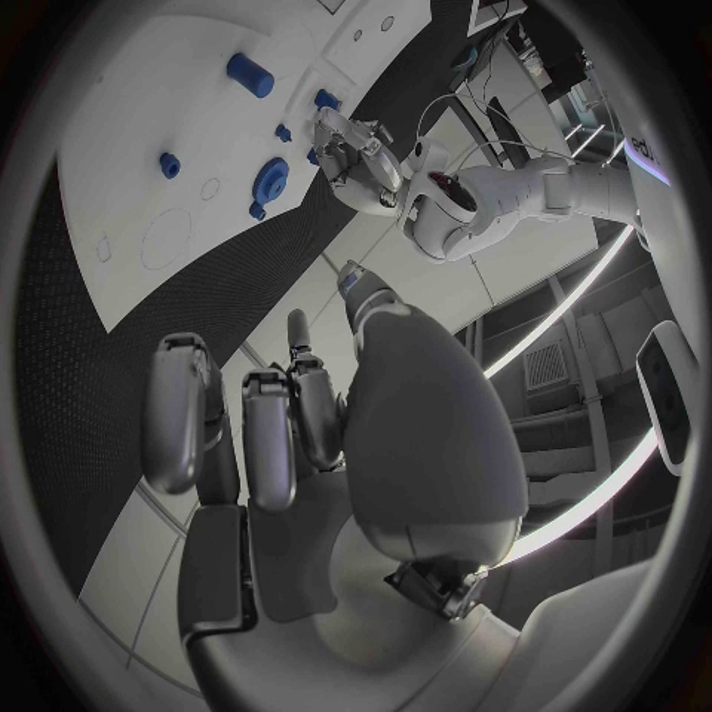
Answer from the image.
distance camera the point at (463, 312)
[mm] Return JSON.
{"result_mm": 1437}

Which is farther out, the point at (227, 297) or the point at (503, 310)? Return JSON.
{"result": "point at (503, 310)"}

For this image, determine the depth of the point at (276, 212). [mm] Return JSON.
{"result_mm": 345}

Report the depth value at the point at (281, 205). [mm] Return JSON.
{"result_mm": 337}

